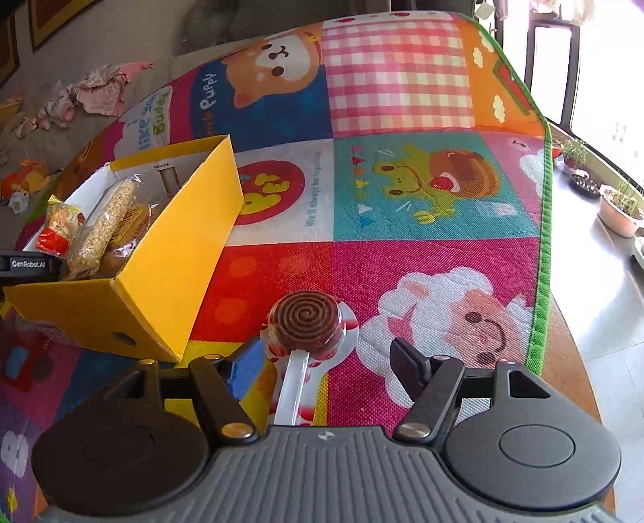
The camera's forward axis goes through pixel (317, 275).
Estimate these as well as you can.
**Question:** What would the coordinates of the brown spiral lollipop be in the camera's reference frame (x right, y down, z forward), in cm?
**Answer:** (-1.1, 2.7, 17.5)

